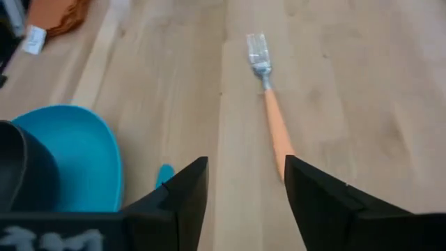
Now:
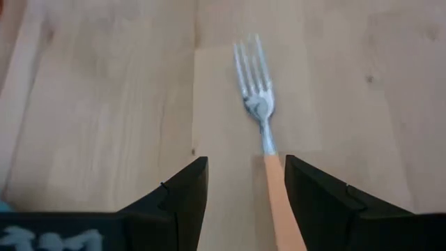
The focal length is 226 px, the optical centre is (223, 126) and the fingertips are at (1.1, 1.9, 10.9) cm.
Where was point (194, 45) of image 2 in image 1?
[222, 41]
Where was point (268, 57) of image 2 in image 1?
[269, 44]
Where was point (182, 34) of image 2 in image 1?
[215, 34]
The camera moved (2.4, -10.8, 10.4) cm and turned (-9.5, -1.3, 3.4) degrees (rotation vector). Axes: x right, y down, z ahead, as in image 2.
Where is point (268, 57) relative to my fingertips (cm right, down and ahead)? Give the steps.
In image 1: (269, 44)
Lens distortion: small
Without the rotation = (269, 44) rotated by (9.5, 1.3, -3.4) degrees = (272, -5)
Disparity in y = -5 − 57 = -62 px
Pixels from centre = -5 − 126 = -131 px
Depth = (focal length × move down − pixels from centre × move ahead) ÷ disparity = (226 × (-10.8) − (-131) × 10.4) ÷ (-62) = (-2440.8 − (-1362.4)) ÷ (-62) = -1078.4 ÷ (-62) = 17.4 cm
Right of the camera = (x − centre x) × depth ÷ focal length = (268 − 223) × 17.4 ÷ 226 = 3.5 cm
Down from the camera = (y − centre y) × depth ÷ focal length = (57 − 126) × 17.4 ÷ 226 = -5.3 cm
From the fingertips = (right, down, depth) − fingertips = (3.5, -5.3, 17.4) − (1.1, 1.9, 10.9) = (2.4, -7.2, 6.5) cm
If I closed now, would that point be between the fingertips? no
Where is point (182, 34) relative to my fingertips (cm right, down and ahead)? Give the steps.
In image 1: (215, 34)
Lens distortion: small
Without the rotation = (215, 34) rotated by (9.5, 1.3, -3.4) degrees = (213, -13)
Disparity in y = -13 − 34 = -47 px
Pixels from centre = -13 − 126 = -139 px
Depth = (focal length × move down − pixels from centre × move ahead) ÷ disparity = (226 × (-10.8) − (-139) × 10.4) ÷ (-47) = (-2440.8 − (-1445.6)) ÷ (-47) = -995.2 ÷ (-47) = 21.2 cm
Right of the camera = (x − centre x) × depth ÷ focal length = (182 − 223) × 21.2 ÷ 226 = -3.8 cm
Down from the camera = (y − centre y) × depth ÷ focal length = (34 − 126) × 21.2 ÷ 226 = -8.6 cm
From the fingertips = (right, down, depth) − fingertips = (-3.8, -8.6, 21.2) − (1.1, 1.9, 10.9) = (-4.9, -10.5, 10.3) cm
If I closed now, would that point be between the fingertips? no
